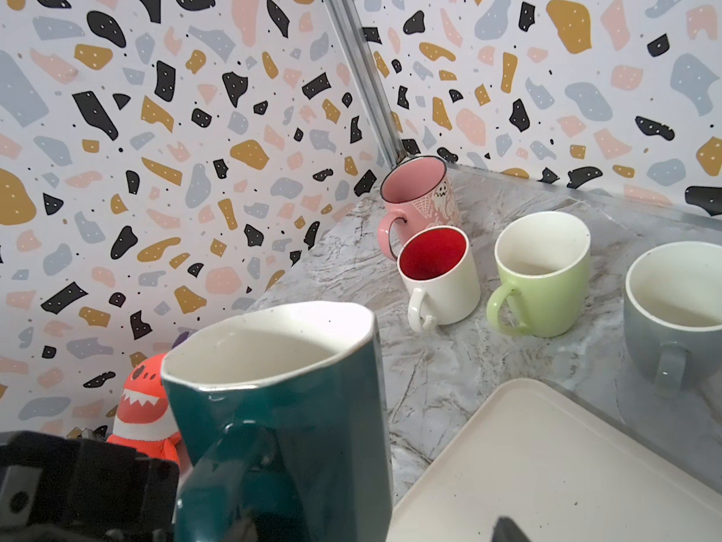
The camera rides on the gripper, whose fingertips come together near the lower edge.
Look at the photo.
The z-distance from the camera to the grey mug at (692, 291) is 317 mm.
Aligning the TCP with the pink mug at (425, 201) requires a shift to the right.
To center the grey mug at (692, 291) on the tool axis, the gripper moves 257 mm to the right and 36 mm down.
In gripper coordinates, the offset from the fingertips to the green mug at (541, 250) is 169 mm to the right, 33 mm down and 323 mm forward.
